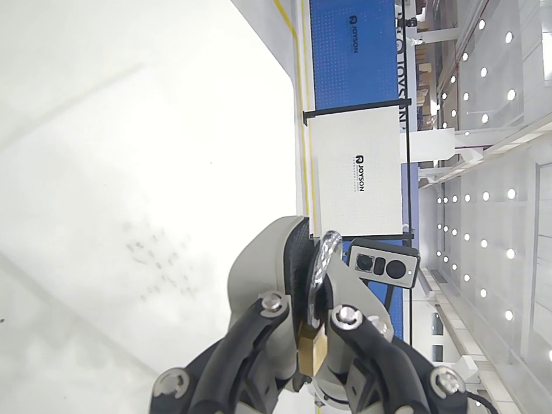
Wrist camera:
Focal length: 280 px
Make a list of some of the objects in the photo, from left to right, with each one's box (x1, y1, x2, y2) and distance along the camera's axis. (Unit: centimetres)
1. white partition panel: [310, 106, 403, 235], 293.2 cm
2. silver black camera: [347, 238, 420, 289], 26.5 cm

